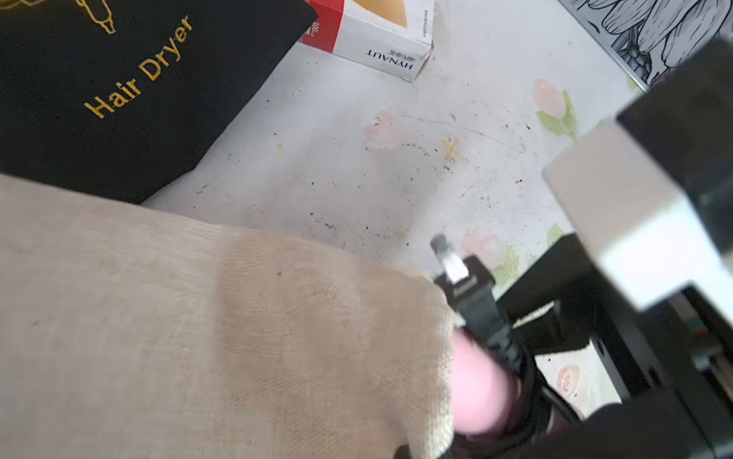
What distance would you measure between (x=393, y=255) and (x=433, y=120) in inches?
5.05

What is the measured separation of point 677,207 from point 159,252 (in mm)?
164

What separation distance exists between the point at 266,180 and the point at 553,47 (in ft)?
1.156

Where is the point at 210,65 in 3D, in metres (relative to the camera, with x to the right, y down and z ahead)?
(-0.107, -0.108, 0.307)

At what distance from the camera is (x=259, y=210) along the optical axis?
0.309m

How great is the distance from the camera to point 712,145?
7.0cm

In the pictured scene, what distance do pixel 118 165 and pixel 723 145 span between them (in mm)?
316

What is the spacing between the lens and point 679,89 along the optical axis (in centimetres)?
7.9

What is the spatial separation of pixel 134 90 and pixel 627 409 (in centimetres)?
33.7

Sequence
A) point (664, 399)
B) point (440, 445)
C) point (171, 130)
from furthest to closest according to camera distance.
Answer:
point (171, 130) → point (664, 399) → point (440, 445)

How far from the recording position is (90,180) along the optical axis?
0.280m

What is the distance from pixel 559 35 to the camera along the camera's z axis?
0.443 metres

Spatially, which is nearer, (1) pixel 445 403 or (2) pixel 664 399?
(1) pixel 445 403

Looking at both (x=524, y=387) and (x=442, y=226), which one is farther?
(x=442, y=226)

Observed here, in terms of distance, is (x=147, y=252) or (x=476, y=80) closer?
(x=147, y=252)

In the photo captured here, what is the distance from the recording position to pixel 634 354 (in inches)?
5.17

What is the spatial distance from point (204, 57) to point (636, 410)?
0.324m

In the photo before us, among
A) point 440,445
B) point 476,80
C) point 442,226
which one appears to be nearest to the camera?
point 440,445

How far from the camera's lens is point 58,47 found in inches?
11.84

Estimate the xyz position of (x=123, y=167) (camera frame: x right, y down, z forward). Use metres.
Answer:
(-0.155, -0.037, 0.288)

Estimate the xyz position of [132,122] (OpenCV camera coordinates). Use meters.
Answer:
(-0.154, -0.067, 0.299)

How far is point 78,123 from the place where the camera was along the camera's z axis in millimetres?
290

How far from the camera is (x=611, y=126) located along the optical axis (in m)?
0.089
